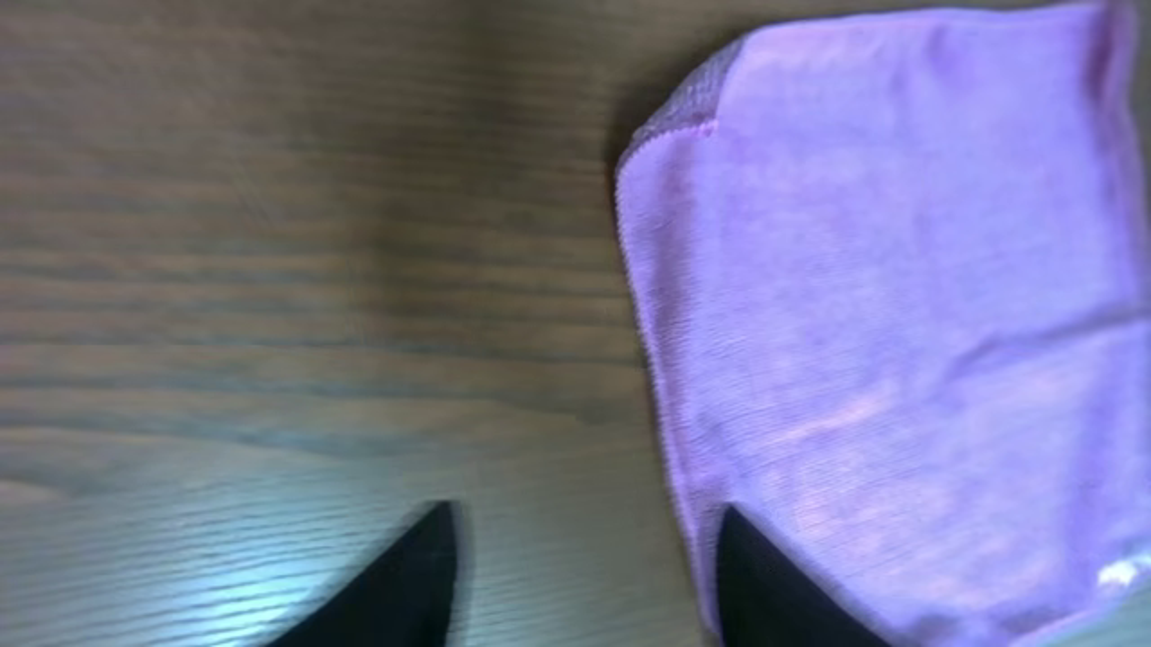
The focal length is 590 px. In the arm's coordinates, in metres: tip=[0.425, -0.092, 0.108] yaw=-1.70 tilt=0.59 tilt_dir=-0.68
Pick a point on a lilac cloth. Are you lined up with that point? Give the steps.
Lilac cloth: at (882, 196)
Where the gripper would land: (466, 433)
Offset right in the picture ≈ 0.185 m
Offset up in the picture ≈ 0.101 m
Picture right, in the arm's axes = (cos(yaw), sin(yaw)) = (cos(-1.70), sin(-1.70)) = (-0.129, -0.992)
Picture up, in the arm's axes = (-sin(yaw), cos(yaw)) = (0.992, -0.129)
Move = offset right × picture right + offset up × picture up = 0.185 × (-0.129, -0.992) + 0.101 × (0.992, -0.129) = (0.076, -0.197) m
Goal = tip + move = (0.425, -0.092) + (0.076, -0.197) = (0.501, -0.289) m
Distance to move = √(0.076² + (-0.197)²) = 0.211 m
Lined up (within 0.02 m)? 0.211 ≥ 0.02, so no
